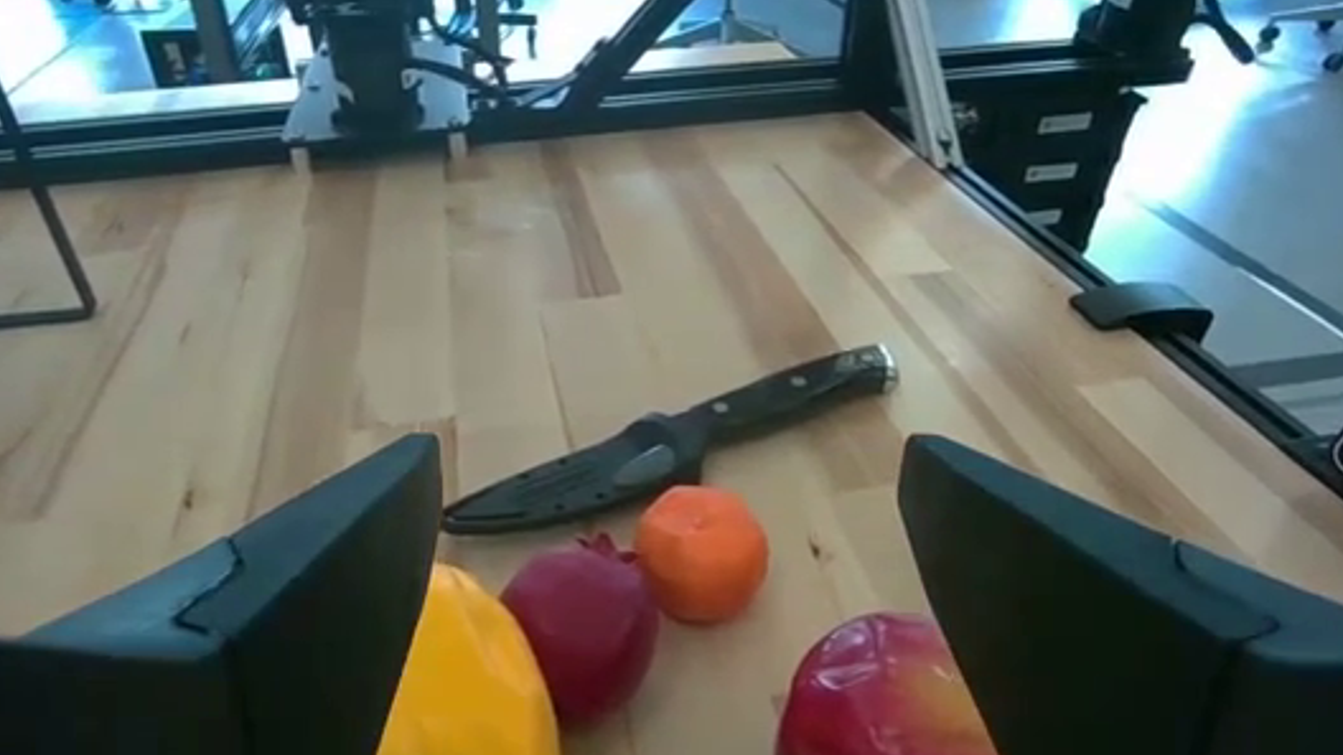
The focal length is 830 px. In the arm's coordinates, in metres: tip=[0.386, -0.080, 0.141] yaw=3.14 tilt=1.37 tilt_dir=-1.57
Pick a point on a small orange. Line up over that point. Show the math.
Small orange: pixel (698, 537)
Where the gripper would land: below the picture
Error right in the picture ≈ 0.012 m
Error up in the picture ≈ 0.100 m
Picture right, in the arm's axes = (cos(yaw), sin(yaw)) = (cos(3.14), sin(3.14)) = (-1.000, 0.002)
Picture up, in the arm's axes = (-sin(yaw), cos(yaw)) = (-0.002, -1.000)
Move = error right * picture right + error up * picture up = 0.012 * (-1.000, 0.002) + 0.100 * (-0.002, -1.000) = (-0.012, -0.100) m
New position = tip + move = (0.386, -0.080) + (-0.012, -0.100) = (0.374, -0.180) m
Distance to move = sqrt((-0.012)^2 + (-0.100)^2) = 0.101 m
Lined up before moving (within 0.02 m)? 0.101 >= 0.02, so no
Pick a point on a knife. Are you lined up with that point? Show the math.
Knife: pixel (647, 458)
Where the gripper would land: below the picture
Error right in the picture ≈ -0.002 m
Error up in the picture ≈ 0.152 m
Picture right, in the arm's axes = (cos(yaw), sin(yaw)) = (cos(3.14), sin(3.14)) = (-1.000, 0.002)
Picture up, in the arm's axes = (-sin(yaw), cos(yaw)) = (-0.002, -1.000)
Move = error right * picture right + error up * picture up = -0.002 * (-1.000, 0.002) + 0.152 * (-0.002, -1.000) = (0.002, -0.152) m
New position = tip + move = (0.386, -0.080) + (0.002, -0.152) = (0.388, -0.232) m
Distance to move = sqrt(0.002^2 + (-0.152)^2) = 0.152 m
Lined up (within 0.02 m)? 0.152 >= 0.02, so no
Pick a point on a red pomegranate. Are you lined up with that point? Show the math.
Red pomegranate: pixel (581, 603)
Where the gripper would land: below the picture
Error right in the picture ≈ -0.023 m
Error up in the picture ≈ 0.070 m
Picture right, in the arm's axes = (cos(yaw), sin(yaw)) = (cos(3.14), sin(3.14)) = (-1.000, 0.002)
Picture up, in the arm's axes = (-sin(yaw), cos(yaw)) = (-0.002, -1.000)
Move = error right * picture right + error up * picture up = -0.023 * (-1.000, 0.002) + 0.070 * (-0.002, -1.000) = (0.023, -0.070) m
New position = tip + move = (0.386, -0.080) + (0.023, -0.070) = (0.409, -0.150) m
Distance to move = sqrt(0.023^2 + (-0.070)^2) = 0.074 m
Lined up (within 0.02 m)? 0.074 >= 0.02, so no
